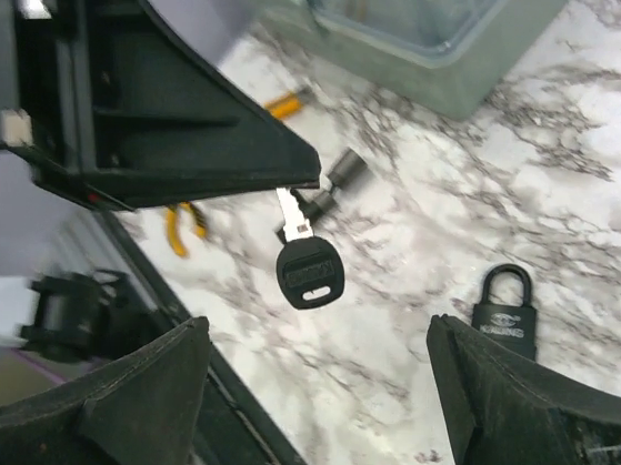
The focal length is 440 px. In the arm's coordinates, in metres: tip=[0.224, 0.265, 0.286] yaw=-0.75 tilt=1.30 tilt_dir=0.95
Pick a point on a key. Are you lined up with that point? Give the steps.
Key: pixel (309, 273)
Where the gripper would land if lowered straight down: (467, 401)
Gap right in the picture ≈ -0.012 m
Gap up in the picture ≈ 0.026 m
Picture right, in the arm's axes = (cos(yaw), sin(yaw)) = (cos(-0.75), sin(-0.75)) = (0.732, -0.682)
Picture up, in the arm's axes = (-sin(yaw), cos(yaw)) = (0.682, 0.732)
Move = gap right · picture right + gap up · picture up = -0.012 · (0.732, -0.682) + 0.026 · (0.682, 0.732) = (0.009, 0.027) m
New position = tip + move = (0.224, 0.265) + (0.009, 0.027) = (0.233, 0.292) m
Distance to move = √(0.009² + 0.027²) = 0.028 m
Lined up (within 0.02 m)? 0.028 ≥ 0.02, so no
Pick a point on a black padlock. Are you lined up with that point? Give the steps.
Black padlock: pixel (506, 314)
Where the gripper would land if lowered straight down: (467, 401)
Gap right in the picture ≈ 0.044 m
Gap up in the picture ≈ 0.064 m
Picture right, in the arm's axes = (cos(yaw), sin(yaw)) = (cos(-0.75), sin(-0.75)) = (0.732, -0.682)
Picture up, in the arm's axes = (-sin(yaw), cos(yaw)) = (0.682, 0.732)
Move = gap right · picture right + gap up · picture up = 0.044 · (0.732, -0.682) + 0.064 · (0.682, 0.732) = (0.076, 0.017) m
New position = tip + move = (0.224, 0.265) + (0.076, 0.017) = (0.300, 0.282) m
Distance to move = √(0.076² + 0.017²) = 0.078 m
Lined up (within 0.02 m)? 0.078 ≥ 0.02, so no
